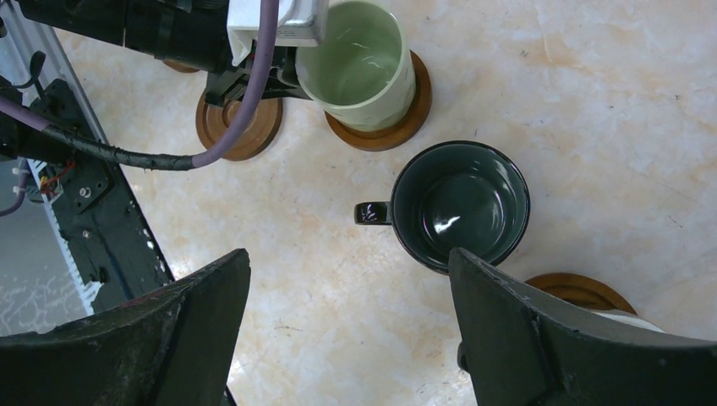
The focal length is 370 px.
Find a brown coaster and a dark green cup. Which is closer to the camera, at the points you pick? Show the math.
Brown coaster: at (381, 139), depth ≈ 35.4 cm
Dark green cup: at (459, 205), depth ≈ 31.8 cm
Comparison: 31.8 < 35.4
Answer: dark green cup
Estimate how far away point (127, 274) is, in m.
0.443
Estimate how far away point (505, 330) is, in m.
0.095
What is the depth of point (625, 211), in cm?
29.6
